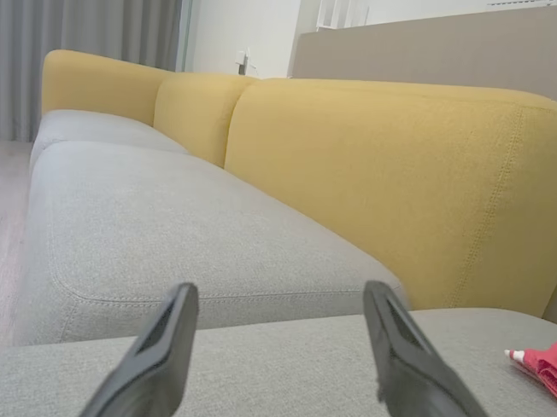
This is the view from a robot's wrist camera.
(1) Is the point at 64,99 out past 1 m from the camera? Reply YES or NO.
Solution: YES
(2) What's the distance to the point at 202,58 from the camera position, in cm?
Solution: 290.3 cm
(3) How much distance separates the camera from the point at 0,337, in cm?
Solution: 83.5 cm
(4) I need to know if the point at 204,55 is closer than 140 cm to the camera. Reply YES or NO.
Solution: NO
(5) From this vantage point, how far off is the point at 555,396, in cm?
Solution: 32.6 cm
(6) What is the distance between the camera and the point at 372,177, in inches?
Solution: 34.4 in
